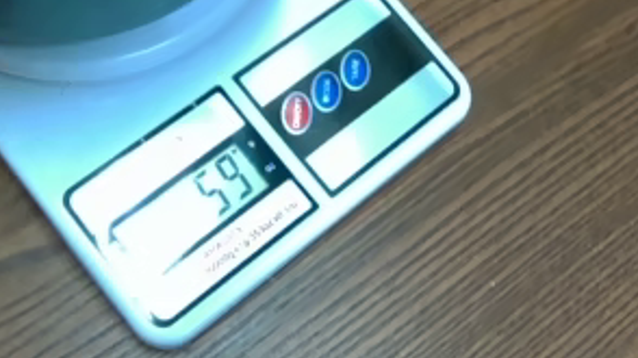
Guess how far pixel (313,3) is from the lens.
~265 mm
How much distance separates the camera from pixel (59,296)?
~233 mm
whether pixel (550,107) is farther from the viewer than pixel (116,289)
yes
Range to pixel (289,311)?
~243 mm
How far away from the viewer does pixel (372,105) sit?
~259 mm
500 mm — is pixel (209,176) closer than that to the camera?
yes
